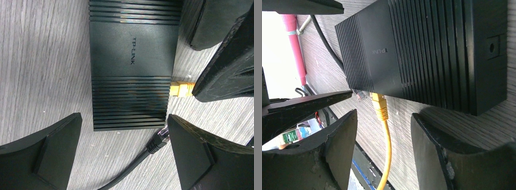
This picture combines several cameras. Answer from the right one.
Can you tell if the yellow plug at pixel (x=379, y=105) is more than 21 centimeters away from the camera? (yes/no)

No

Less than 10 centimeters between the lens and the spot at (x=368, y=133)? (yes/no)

No

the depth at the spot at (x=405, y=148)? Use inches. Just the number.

7.2

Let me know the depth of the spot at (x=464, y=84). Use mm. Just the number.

75

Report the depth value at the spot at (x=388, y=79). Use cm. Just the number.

12.1

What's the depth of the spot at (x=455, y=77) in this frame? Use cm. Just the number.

7.8

